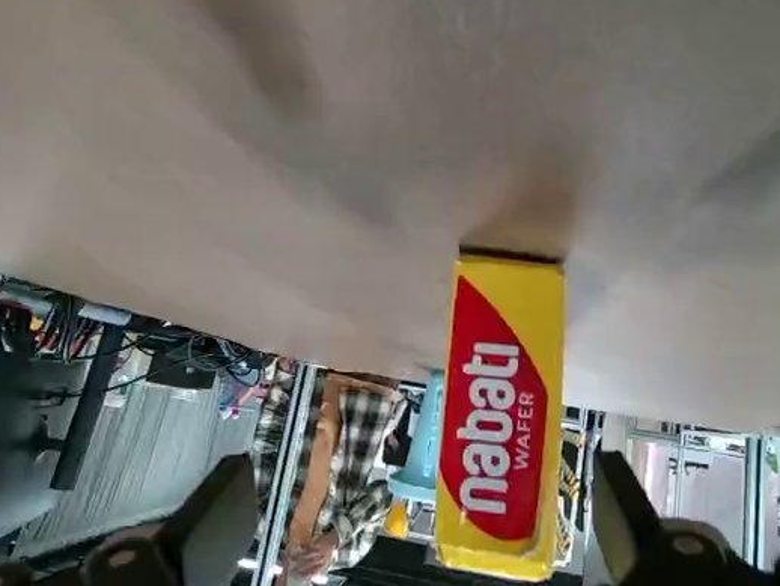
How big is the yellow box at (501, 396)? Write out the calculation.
Actual span ~ 9.0 cm
Edges: (493, 572), (508, 261)
Span in pixels = sqrt((508 - 493)**2 + (572 - 261)**2) = 311 px
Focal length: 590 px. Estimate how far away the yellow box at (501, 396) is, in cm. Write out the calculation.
Distance = focal length * actual span / span in pixels = 590 * 9.0 / 311 = 17.1 cm
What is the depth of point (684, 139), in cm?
10.1
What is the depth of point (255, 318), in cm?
59.9
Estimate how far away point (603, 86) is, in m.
0.090
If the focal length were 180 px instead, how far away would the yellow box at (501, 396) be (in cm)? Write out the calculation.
Distance = focal length * actual span / span in pixels = 180 * 9.0 / 311 = 5.2 cm
